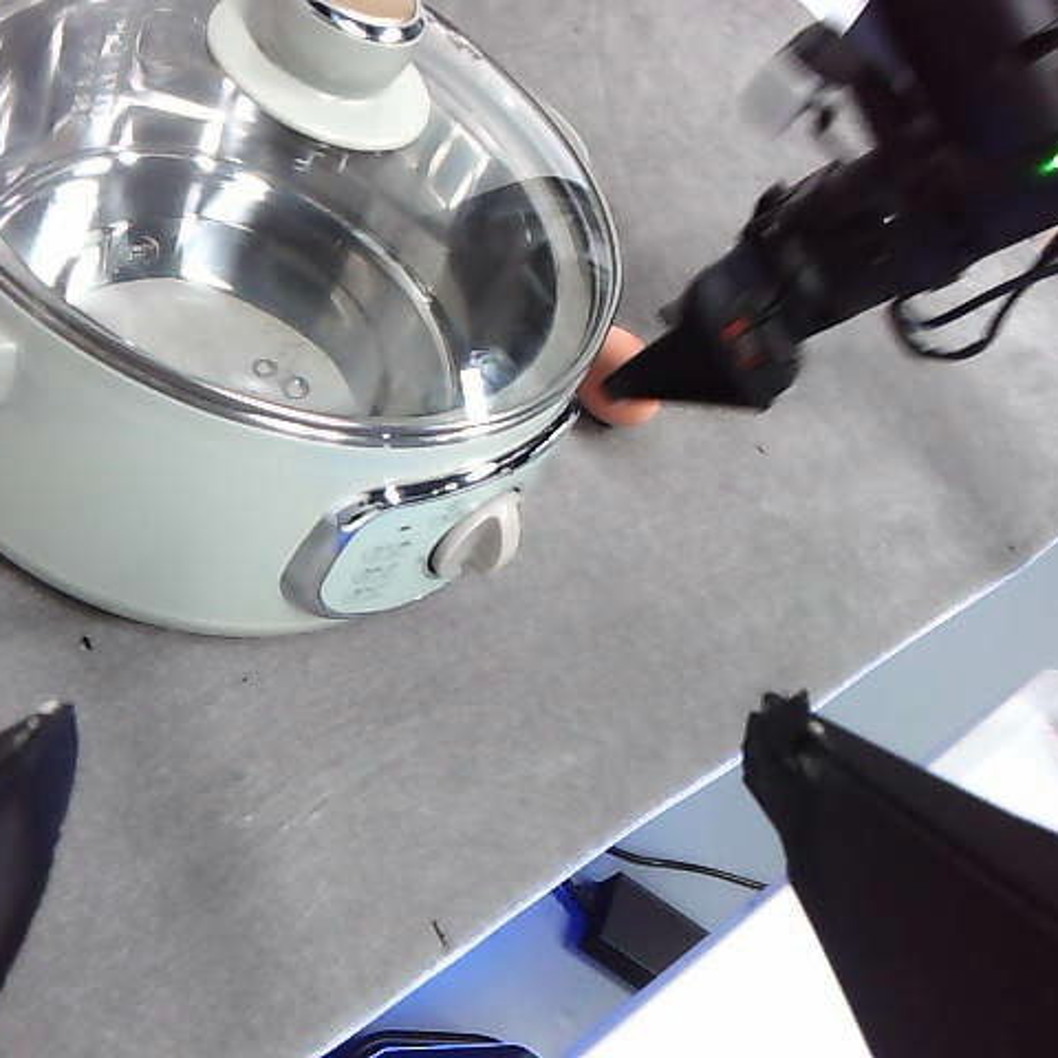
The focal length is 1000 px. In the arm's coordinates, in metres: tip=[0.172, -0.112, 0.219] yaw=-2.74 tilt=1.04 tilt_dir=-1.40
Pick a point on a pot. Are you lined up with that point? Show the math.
Pot: at (139, 463)
Going straight down, the gripper lands at: (149, 1038)
Error right in the picture ~ -0.039 m
Error up in the picture ~ 0.122 m
Picture right, in the arm's axes = (cos(yaw), sin(yaw)) = (cos(-2.74), sin(-2.74)) = (-0.920, -0.391)
Picture up, in the arm's axes = (-sin(yaw), cos(yaw)) = (0.391, -0.920)
Move = error right * picture right + error up * picture up = -0.039 * (-0.920, -0.391) + 0.122 * (0.391, -0.920) = (0.084, -0.097) m
Goal = tip + move = (0.172, -0.112) + (0.084, -0.097) = (0.256, -0.209) m
Length of the move = sqrt(0.084**2 + (-0.097)**2) = 0.128 m
Lined up (within 0.02 m)? 0.128 >= 0.02, so no
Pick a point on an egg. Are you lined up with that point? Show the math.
Egg: at (624, 411)
Going straight down, the gripper lands at: (149, 1038)
Error right in the picture ~ 0.192 m
Error up in the picture ~ 0.300 m
Picture right, in the arm's axes = (cos(yaw), sin(yaw)) = (cos(-2.74), sin(-2.74)) = (-0.920, -0.391)
Picture up, in the arm's axes = (-sin(yaw), cos(yaw)) = (0.391, -0.920)
Move = error right * picture right + error up * picture up = 0.192 * (-0.920, -0.391) + 0.300 * (0.391, -0.920) = (-0.059, -0.351) m
Goal = tip + move = (0.172, -0.112) + (-0.059, -0.351) = (0.113, -0.463) m
Length of the move = sqrt((-0.059)**2 + (-0.351)**2) = 0.356 m
Lined up (within 0.02 m)? 0.356 >= 0.02, so no
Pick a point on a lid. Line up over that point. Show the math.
Lid: at (250, 210)
Going straight down, the gripper lands at: (149, 1038)
Error right in the picture ~ -0.016 m, ignoring height (the point only appears right of the landing spot because of the viewpoint)
Error up in the picture ~ 0.310 m
Picture right, in the arm's axes = (cos(yaw), sin(yaw)) = (cos(-2.74), sin(-2.74)) = (-0.920, -0.391)
Picture up, in the arm's axes = (-sin(yaw), cos(yaw)) = (0.391, -0.920)
Move = error right * picture right + error up * picture up = -0.016 * (-0.920, -0.391) + 0.310 * (0.391, -0.920) = (0.136, -0.279) m
Goal = tip + move = (0.172, -0.112) + (0.136, -0.279) = (0.308, -0.391) m
Length of the move = sqrt(0.136**2 + (-0.279)**2) = 0.310 m
Lined up before moving (within 0.02 m)? 0.310 >= 0.02, so no
